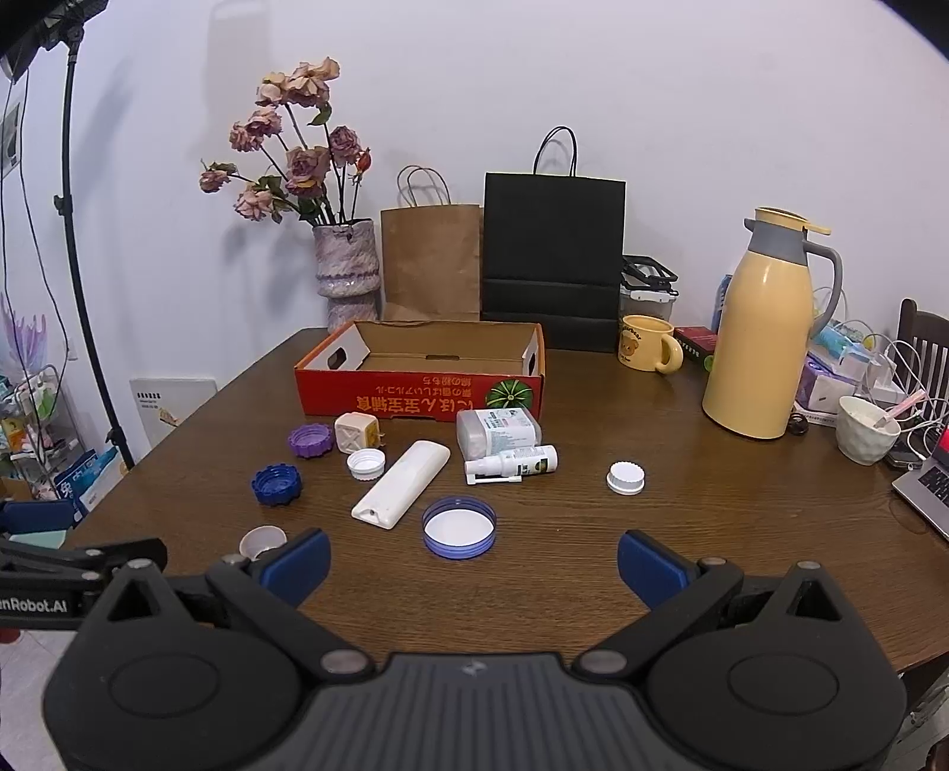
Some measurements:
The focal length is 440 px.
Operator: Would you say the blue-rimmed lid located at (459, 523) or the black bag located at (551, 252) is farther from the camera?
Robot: Farther: the black bag
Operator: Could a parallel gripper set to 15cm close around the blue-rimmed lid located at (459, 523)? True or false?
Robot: true
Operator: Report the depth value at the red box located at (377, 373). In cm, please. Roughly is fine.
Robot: The camera is 54cm from the red box located at (377, 373).
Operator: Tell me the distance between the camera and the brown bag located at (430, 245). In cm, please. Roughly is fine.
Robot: That's 81cm.
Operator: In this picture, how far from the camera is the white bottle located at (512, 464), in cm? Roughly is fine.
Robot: 46cm from the camera.
